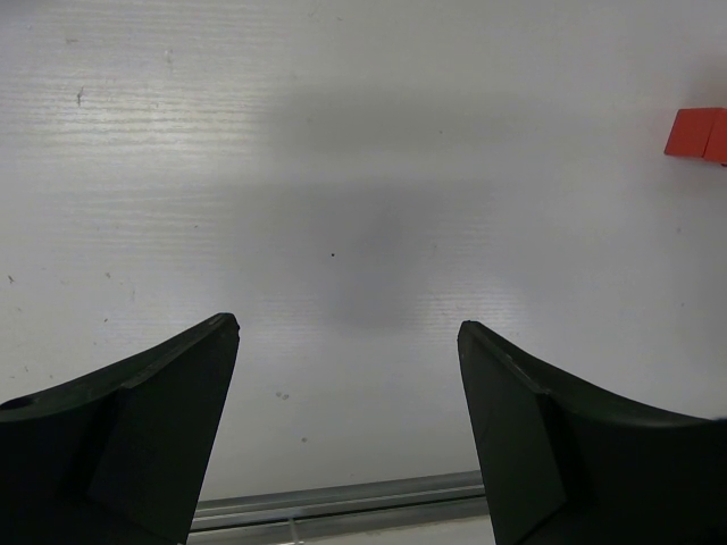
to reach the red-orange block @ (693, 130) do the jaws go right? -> yes
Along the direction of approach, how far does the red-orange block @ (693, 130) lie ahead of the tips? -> 17.1 cm
